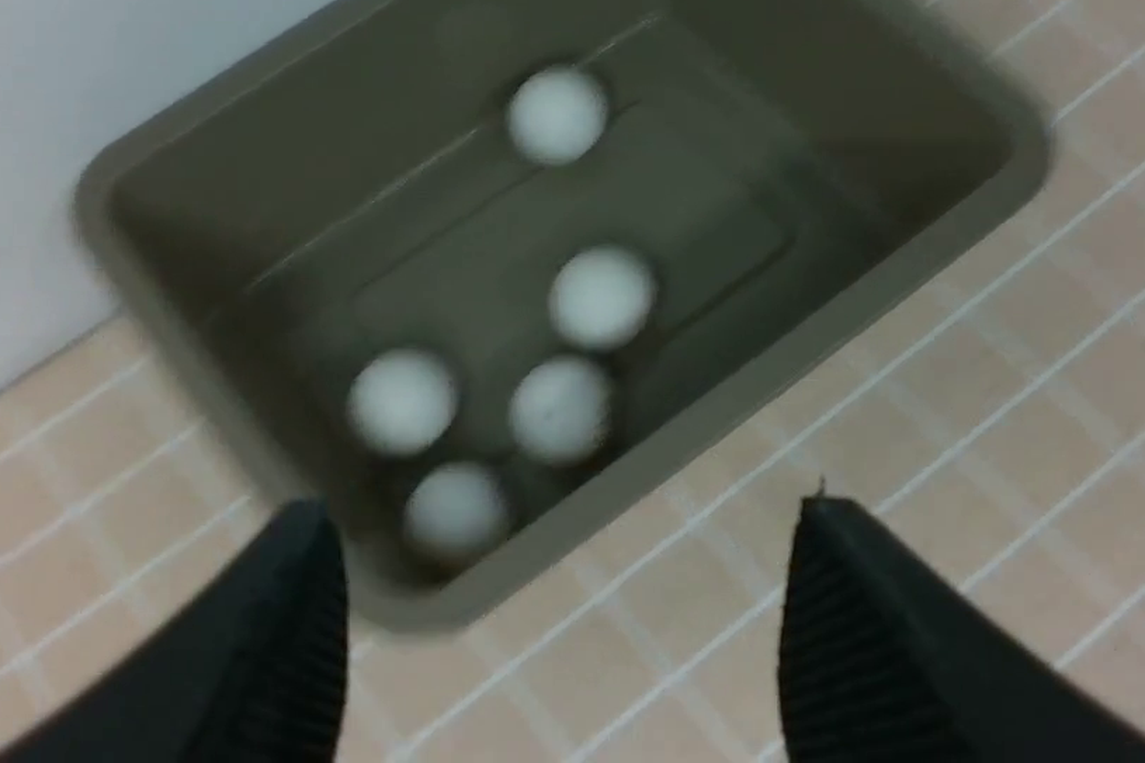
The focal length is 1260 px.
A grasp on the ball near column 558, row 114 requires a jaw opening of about 4.4cm.
